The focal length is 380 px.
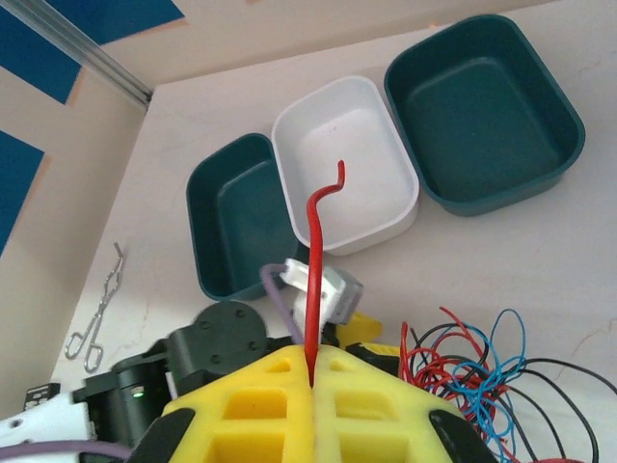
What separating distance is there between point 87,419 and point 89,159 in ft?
2.268

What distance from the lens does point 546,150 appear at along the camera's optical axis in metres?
0.436

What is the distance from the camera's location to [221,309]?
281mm

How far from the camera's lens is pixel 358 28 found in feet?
2.038

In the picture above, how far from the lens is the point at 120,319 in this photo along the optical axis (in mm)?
666

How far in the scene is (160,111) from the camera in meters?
0.830

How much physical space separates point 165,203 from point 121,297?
0.621 feet

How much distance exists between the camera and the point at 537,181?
0.376m

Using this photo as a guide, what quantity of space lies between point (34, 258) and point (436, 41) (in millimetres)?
790

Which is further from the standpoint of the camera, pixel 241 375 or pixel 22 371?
pixel 22 371

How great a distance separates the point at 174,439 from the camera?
0.183ft

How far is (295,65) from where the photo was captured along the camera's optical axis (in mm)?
683

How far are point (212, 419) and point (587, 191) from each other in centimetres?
47.7

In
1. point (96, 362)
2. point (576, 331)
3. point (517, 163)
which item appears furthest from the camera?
point (96, 362)

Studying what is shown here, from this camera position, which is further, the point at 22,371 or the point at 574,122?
the point at 22,371

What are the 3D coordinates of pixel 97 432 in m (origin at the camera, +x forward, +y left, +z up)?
(0.271, 0.151, -0.145)

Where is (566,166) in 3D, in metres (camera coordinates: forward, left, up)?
(0.366, -0.254, 0.064)

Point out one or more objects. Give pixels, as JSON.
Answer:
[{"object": "red cable", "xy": [316, 260]}]
